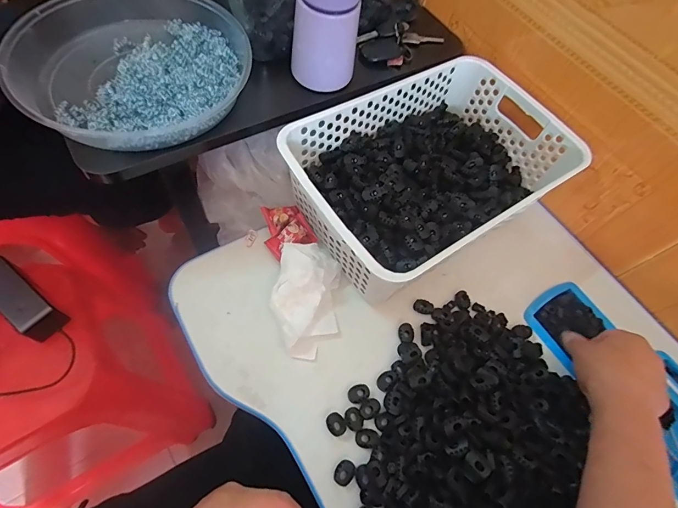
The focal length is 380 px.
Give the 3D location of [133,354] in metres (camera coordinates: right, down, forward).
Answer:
(-0.509, 0.250, 0.940)

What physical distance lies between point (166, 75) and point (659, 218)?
55.0cm

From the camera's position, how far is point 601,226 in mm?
486

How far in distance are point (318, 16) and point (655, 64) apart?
33.6 centimetres

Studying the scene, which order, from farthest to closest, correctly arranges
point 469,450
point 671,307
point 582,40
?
point 671,307 → point 582,40 → point 469,450

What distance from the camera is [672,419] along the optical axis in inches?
16.89

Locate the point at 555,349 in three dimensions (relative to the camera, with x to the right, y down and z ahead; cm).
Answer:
(24.8, 10.9, 43.5)

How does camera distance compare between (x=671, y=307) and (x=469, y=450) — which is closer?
(x=469, y=450)

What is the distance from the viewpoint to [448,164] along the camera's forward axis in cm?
47.9

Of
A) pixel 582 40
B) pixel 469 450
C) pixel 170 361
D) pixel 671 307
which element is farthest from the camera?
pixel 170 361

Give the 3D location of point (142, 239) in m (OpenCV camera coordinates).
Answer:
(-0.522, -0.039, 1.008)

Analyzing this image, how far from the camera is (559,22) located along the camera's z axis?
0.430 meters

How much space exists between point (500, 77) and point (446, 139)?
0.336 feet

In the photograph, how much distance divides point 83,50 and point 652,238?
0.698 m

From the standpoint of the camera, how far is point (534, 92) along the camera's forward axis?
48.7cm

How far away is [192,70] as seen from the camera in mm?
398

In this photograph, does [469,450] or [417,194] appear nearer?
[469,450]

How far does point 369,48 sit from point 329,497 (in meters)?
0.518

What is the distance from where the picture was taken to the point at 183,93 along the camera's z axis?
15.02 inches

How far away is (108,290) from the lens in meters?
0.897

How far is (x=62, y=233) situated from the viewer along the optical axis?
0.812 m
